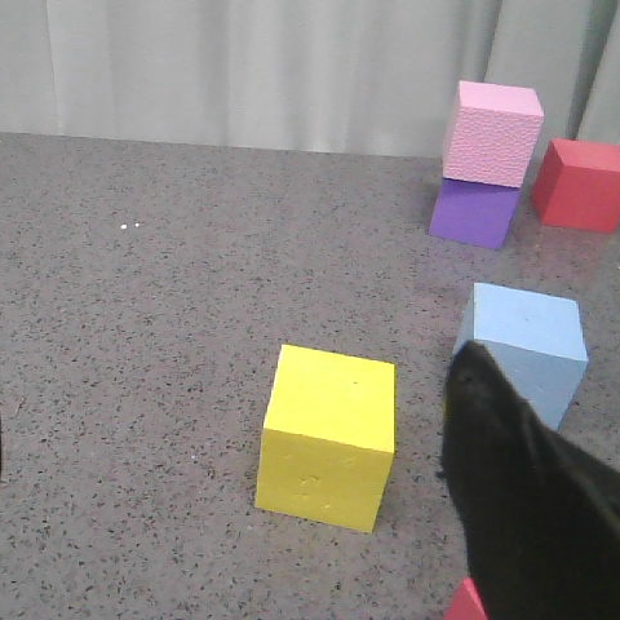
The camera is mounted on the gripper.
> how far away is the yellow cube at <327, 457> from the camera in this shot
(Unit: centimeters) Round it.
The depth is 29 cm.
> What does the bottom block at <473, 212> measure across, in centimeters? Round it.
It measures about 6 cm.
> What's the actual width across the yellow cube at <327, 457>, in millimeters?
About 59 mm across.
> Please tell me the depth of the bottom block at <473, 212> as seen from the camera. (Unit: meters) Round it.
The camera is 0.53 m from the bottom block at <473, 212>.
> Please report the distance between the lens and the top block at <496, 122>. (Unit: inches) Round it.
About 19 in.
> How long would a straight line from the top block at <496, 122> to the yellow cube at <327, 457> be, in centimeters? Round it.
I'd say 32 cm.
